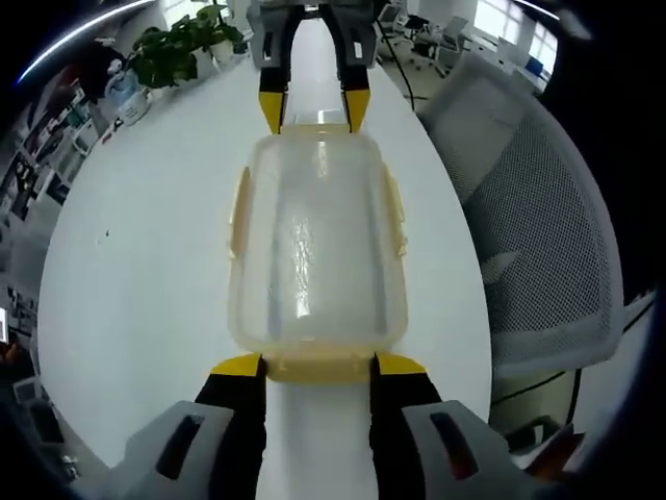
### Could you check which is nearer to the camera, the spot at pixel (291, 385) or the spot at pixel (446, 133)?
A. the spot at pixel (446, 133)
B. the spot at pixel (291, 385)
B

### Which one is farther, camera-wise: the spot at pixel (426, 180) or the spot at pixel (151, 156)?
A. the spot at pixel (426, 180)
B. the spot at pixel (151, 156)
B

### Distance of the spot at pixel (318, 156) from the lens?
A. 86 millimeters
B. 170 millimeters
B

